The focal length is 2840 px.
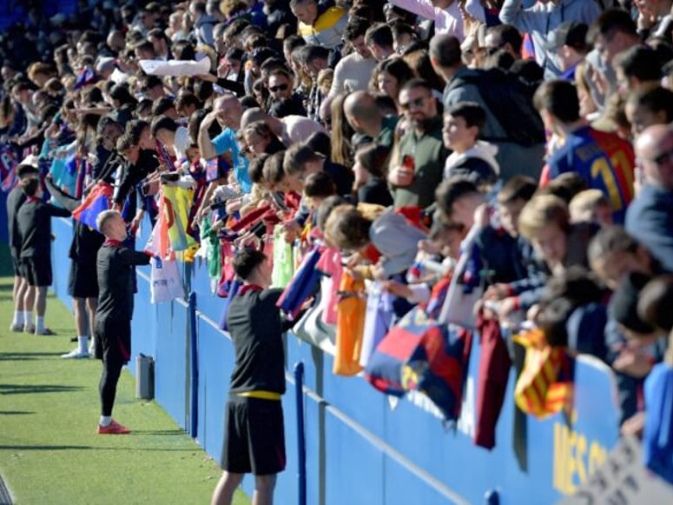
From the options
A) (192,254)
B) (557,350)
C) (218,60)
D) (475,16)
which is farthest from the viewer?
(218,60)

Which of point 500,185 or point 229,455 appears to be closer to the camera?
point 500,185

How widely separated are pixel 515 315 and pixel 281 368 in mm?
5982

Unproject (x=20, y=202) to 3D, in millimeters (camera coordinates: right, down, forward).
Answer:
(-3649, -581, 32792)

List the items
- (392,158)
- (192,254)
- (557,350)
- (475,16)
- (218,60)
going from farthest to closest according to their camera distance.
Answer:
(218,60) → (192,254) → (475,16) → (392,158) → (557,350)

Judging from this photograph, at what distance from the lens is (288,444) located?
18.5 metres

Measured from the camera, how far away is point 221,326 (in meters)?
18.4

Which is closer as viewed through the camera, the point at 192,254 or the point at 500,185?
the point at 500,185

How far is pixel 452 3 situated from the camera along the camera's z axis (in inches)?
789

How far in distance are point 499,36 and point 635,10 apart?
1.15 m

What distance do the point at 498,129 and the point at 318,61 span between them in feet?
22.5

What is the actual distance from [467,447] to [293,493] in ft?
17.3

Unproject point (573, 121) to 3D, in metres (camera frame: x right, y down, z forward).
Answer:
(1.05, -0.58, 12.57)

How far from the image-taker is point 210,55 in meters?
28.6

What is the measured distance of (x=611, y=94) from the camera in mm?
13473

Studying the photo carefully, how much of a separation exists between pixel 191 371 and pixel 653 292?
46.5ft

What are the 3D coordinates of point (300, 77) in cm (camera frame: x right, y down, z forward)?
(-27, -134, 2180)

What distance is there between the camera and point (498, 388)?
476 inches

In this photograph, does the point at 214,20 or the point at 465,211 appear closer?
the point at 465,211

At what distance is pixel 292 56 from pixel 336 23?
213 centimetres

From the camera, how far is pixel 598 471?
9525 mm

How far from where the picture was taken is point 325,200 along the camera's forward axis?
15.0 meters

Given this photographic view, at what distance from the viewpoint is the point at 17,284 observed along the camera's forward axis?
33.2 meters
